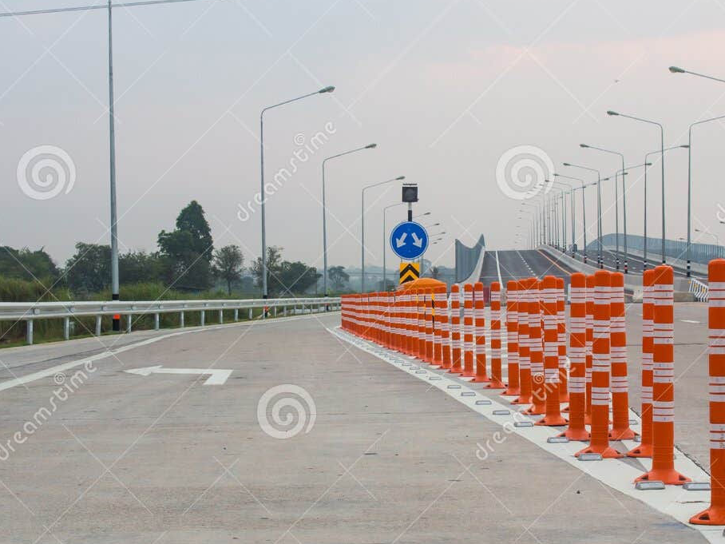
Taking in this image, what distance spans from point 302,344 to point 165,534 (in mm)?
22791

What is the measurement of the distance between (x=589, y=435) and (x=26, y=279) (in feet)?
95.2

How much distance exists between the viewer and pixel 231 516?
7.53m

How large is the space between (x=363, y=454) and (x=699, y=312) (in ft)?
118

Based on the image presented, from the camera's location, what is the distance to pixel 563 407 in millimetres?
14021

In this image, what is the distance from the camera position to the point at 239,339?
33.0 metres

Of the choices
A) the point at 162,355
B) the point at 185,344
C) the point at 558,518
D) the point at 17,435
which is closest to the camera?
the point at 558,518

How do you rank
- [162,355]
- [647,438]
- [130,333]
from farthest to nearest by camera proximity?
[130,333] → [162,355] → [647,438]

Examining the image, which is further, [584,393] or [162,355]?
[162,355]

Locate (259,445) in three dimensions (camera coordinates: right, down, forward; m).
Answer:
(-0.78, 1.32, 10.71)

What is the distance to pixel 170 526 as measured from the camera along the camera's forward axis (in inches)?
286

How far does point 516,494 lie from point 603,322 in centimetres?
227

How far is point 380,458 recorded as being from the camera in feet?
32.3

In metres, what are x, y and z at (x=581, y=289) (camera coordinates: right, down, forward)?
(1.79, 0.14, 11.46)

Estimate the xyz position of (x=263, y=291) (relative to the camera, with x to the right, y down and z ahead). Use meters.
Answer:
(-4.60, 0.89, 65.55)

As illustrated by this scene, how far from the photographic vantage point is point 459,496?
809cm

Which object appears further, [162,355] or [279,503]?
[162,355]

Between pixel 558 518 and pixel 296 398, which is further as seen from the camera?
pixel 296 398

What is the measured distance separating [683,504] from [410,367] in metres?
14.1

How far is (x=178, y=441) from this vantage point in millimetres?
11049

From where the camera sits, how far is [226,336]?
34746 mm

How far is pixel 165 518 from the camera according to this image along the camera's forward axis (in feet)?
24.6

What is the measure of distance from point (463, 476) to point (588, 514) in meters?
1.59
